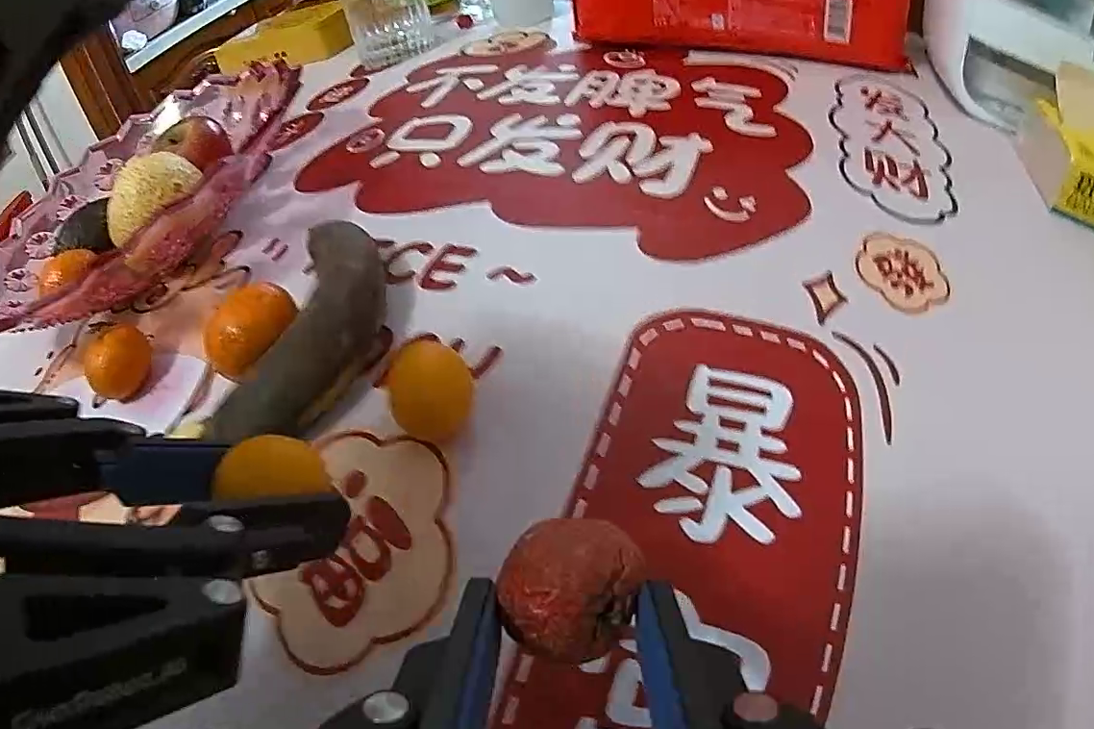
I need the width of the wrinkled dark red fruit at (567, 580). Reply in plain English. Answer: 2.8 centimeters wide.
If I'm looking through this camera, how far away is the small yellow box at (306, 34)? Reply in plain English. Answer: About 47.2 centimeters from the camera.
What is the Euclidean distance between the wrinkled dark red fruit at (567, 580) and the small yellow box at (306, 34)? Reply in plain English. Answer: Roughly 64.9 centimeters.
